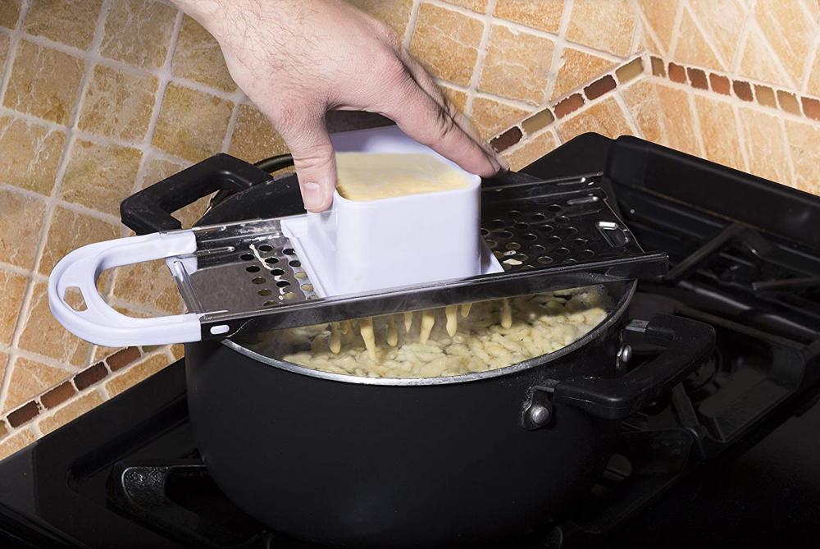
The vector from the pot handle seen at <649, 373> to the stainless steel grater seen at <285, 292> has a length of 177 mm.
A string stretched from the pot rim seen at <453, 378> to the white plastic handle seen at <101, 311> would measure 163 mm.
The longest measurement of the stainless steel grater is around 299 mm.
